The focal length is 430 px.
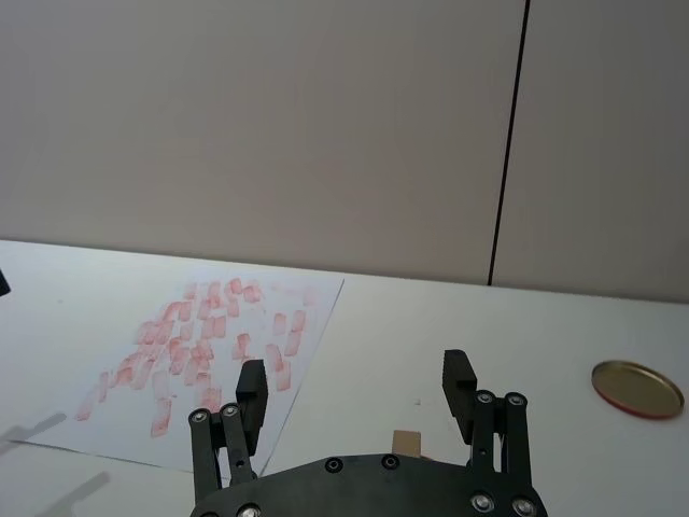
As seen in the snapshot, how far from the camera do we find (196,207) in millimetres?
578

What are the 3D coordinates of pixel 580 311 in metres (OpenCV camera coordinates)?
(0.262, 0.058, 0.465)

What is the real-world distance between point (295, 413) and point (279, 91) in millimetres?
348

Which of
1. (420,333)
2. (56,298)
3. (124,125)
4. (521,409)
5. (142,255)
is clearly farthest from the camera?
(142,255)

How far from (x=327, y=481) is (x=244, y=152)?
47.4 cm

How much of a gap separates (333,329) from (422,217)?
0.174 meters

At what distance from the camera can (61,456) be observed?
12.51 inches

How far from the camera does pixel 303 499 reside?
0.342 ft

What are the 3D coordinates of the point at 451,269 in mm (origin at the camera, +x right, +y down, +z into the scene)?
(136, 14, 532)

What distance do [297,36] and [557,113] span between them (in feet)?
0.927

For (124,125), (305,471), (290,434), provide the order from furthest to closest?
1. (124,125)
2. (290,434)
3. (305,471)

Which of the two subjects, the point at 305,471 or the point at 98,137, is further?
the point at 98,137

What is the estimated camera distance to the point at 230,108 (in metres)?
0.505

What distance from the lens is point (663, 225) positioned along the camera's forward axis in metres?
0.450

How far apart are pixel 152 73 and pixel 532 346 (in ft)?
1.732

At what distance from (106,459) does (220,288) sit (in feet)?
0.810

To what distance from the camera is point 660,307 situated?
464mm

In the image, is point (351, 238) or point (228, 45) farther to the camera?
point (351, 238)

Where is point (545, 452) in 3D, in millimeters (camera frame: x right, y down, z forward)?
(150, 144, 312)

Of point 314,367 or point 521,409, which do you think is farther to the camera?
point 314,367

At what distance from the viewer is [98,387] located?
0.382m

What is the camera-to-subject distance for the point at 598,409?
346 millimetres

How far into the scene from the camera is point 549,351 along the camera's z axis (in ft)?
1.351
